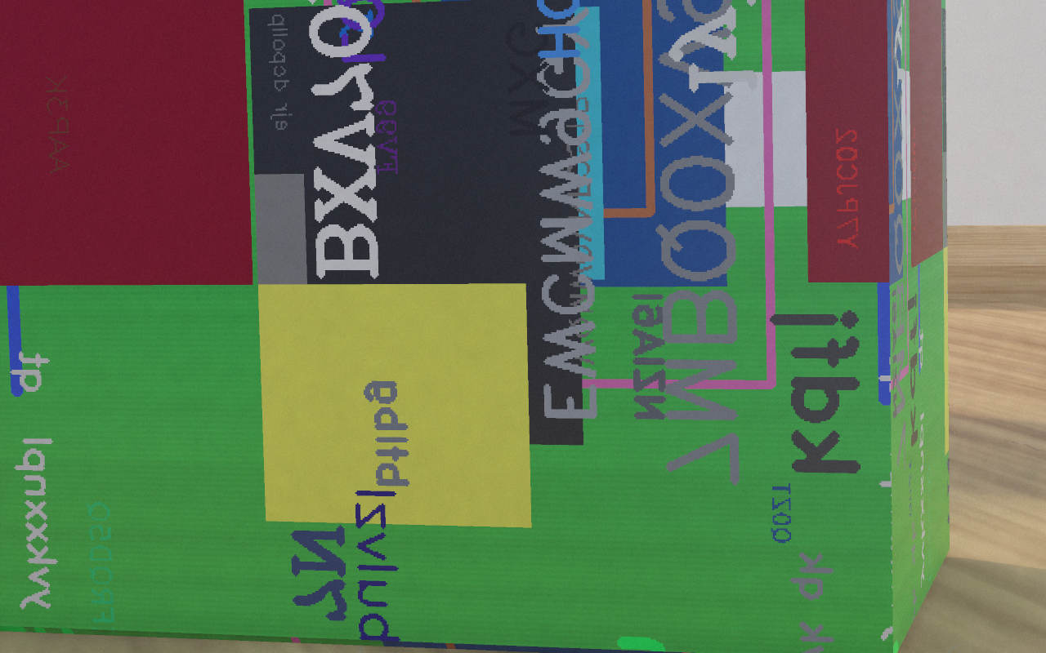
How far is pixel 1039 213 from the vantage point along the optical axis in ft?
10.489

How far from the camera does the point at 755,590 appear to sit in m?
0.239

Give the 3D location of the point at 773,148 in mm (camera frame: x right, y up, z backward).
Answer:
(25, 18, -235)

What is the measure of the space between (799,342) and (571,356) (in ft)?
0.078

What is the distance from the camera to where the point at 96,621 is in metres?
0.259

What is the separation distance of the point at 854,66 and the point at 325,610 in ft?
0.264

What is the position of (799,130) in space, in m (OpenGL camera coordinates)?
(0.028, 0.020, -0.234)

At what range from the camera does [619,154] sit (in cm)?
23.9

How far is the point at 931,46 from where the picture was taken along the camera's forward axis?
272 mm

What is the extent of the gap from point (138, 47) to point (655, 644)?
8.4 centimetres

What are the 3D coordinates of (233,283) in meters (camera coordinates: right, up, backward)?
(-0.031, 0.005, -0.251)

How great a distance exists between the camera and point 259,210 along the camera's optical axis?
0.820ft

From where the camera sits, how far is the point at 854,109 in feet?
0.762

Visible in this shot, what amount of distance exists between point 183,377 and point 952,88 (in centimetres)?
298.0

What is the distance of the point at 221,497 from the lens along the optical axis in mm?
254

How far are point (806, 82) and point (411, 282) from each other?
46 millimetres

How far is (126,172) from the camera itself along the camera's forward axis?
0.832 feet
